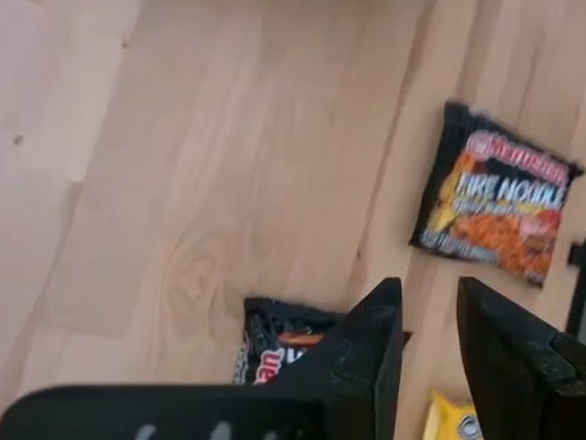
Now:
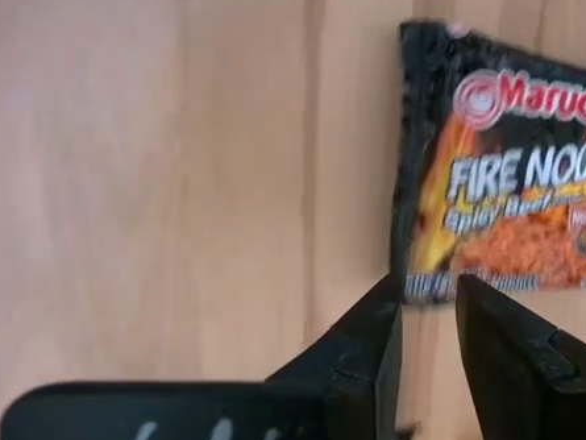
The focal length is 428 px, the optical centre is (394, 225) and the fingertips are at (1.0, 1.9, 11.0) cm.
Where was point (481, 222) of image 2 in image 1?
[471, 210]
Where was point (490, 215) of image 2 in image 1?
[476, 208]
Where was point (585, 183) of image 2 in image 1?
[532, 207]
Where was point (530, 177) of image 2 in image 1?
[501, 193]
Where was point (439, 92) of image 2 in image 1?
[460, 140]
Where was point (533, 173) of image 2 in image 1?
[503, 191]
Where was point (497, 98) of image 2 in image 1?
[489, 146]
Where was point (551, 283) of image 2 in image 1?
[506, 263]
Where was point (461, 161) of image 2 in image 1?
[465, 173]
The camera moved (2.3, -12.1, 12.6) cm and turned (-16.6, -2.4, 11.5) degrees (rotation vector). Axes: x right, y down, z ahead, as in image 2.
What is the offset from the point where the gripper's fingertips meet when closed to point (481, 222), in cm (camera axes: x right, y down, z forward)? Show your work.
Same point in image 1: (471, 210)
Lens distortion: small
Without the rotation = (471, 210) rotated by (16.6, 2.4, -11.5) degrees = (477, 63)
Parallax in y = 63 − 222 = -159 px
Pixels from centre = 63 − 225 = -162 px
Depth = (focal length × move down − pixels from centre × move ahead) ÷ parallax = (428 × (-12.1) − (-162) × 12.6) ÷ (-159) = (-5178.8 − (-2041.2)) ÷ (-159) = -3137.6 ÷ (-159) = 19.7 cm
Right of the camera = (x − centre x) × depth ÷ focal length = (481 − 394) × 19.7 ÷ 428 = 4.0 cm
Down from the camera = (y − centre y) × depth ÷ focal length = (222 − 225) × 19.7 ÷ 428 = -0.1 cm
Offset = (right, down, depth) − fingertips = (4.0, -0.1, 19.7) − (1.0, 1.9, 11.0) = (3.0, -2.0, 8.7) cm
Would closing now pinch that exact spot? no
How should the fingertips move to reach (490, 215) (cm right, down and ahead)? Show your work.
Same point in image 1: (476, 208)
Lens distortion: small
Without the rotation = (476, 208) rotated by (16.6, 2.4, -11.5) degrees = (482, 59)
Parallax in y = 59 − 215 = -156 px
Pixels from centre = 59 − 225 = -166 px
Depth = (focal length × move down − pixels from centre × move ahead) ÷ parallax = (428 × (-12.1) − (-166) × 12.6) ÷ (-156) = (-5178.8 − (-2091.6)) ÷ (-156) = -3087.2 ÷ (-156) = 19.8 cm
Right of the camera = (x − centre x) × depth ÷ focal length = (490 − 394) × 19.8 ÷ 428 = 4.4 cm
Down from the camera = (y − centre y) × depth ÷ focal length = (215 − 225) × 19.8 ÷ 428 = -0.5 cm
Offset = (right, down, depth) − fingertips = (4.4, -0.5, 19.8) − (1.0, 1.9, 11.0) = (3.4, -2.4, 8.8) cm
Would closing now pinch that exact spot? no
